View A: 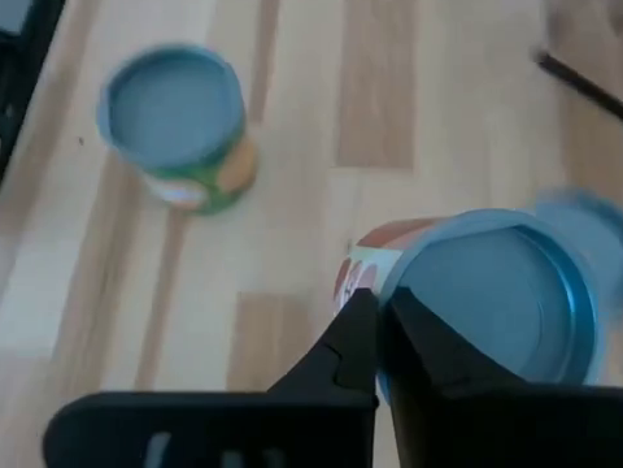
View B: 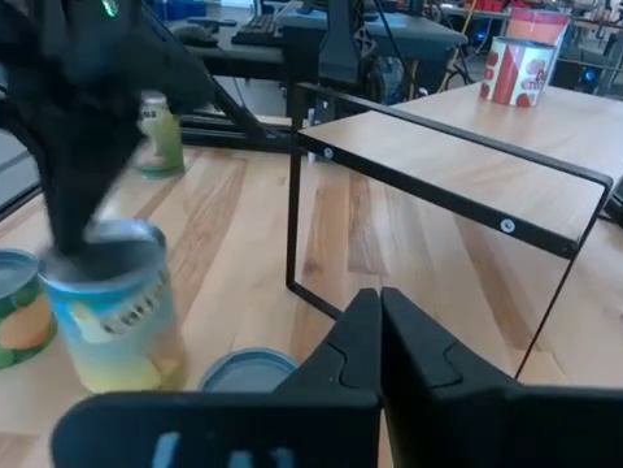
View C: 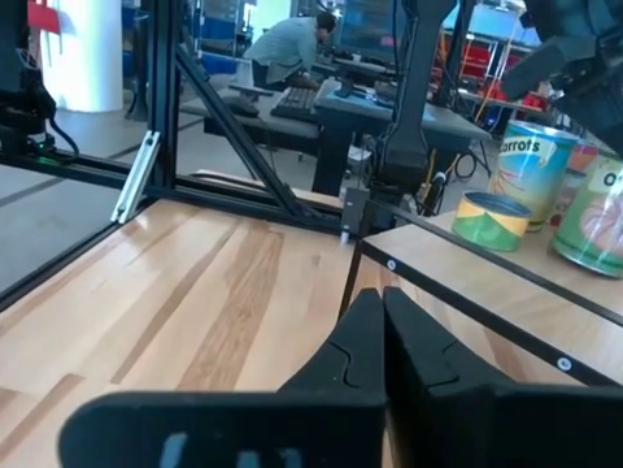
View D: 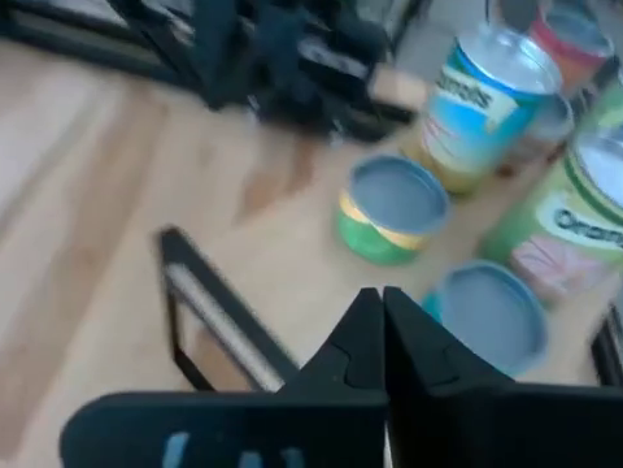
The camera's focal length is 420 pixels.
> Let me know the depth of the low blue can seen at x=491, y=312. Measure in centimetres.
~23.1 centimeters
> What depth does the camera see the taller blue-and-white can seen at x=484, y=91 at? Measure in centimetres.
~22.7 centimeters
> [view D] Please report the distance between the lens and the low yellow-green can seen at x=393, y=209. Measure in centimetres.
~23.6 centimeters
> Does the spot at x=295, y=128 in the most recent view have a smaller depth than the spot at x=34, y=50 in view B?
Nope
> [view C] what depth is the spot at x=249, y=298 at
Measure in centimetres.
~49.2 centimeters
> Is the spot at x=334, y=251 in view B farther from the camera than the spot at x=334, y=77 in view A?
Yep
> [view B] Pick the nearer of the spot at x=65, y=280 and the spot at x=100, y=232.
The spot at x=65, y=280
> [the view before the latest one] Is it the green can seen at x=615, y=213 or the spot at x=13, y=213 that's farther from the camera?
The spot at x=13, y=213
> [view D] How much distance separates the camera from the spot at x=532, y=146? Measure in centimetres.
~30.1 centimeters
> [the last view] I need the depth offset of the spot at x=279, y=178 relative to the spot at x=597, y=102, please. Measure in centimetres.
~17.2 centimeters
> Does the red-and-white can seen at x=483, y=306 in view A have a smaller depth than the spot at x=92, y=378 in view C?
Yep
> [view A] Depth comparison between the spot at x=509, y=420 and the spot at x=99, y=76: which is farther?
The spot at x=99, y=76
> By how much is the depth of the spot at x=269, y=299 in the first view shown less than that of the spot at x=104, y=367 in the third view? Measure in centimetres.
15.4 centimeters
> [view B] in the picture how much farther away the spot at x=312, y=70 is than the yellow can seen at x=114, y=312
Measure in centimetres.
~80.5 centimeters
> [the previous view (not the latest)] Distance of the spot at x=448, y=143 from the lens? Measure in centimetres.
~109.1 centimeters
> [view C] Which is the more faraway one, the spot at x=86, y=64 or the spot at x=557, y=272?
The spot at x=86, y=64
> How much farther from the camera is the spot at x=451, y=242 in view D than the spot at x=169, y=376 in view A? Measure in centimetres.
7.4 centimeters
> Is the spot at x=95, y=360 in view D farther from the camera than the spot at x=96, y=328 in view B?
Yep
